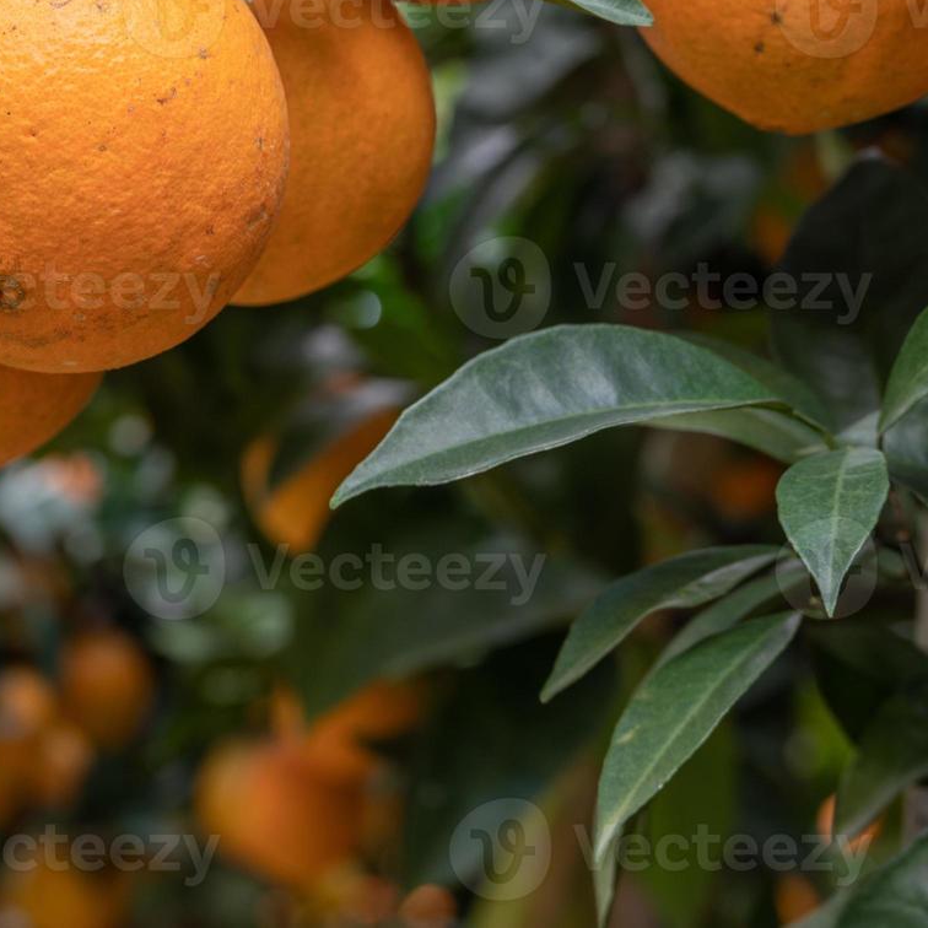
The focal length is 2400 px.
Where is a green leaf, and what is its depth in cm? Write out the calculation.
Location: (550, 400)
Edge pixels: (338, 491), (732, 363)
Size in pixels = sqrt((732 - 338)**2 + (491 - 363)**2) = 414 px
Physical size ~ 7.4 cm
Depth = focal length * physical size / size in pixels = 2400 * 7.4 / 414 = 42.9 cm
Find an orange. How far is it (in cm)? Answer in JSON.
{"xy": [70, 141], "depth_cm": 40.3}
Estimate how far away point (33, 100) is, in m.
0.404
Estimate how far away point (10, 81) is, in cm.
40.4
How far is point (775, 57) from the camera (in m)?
0.450
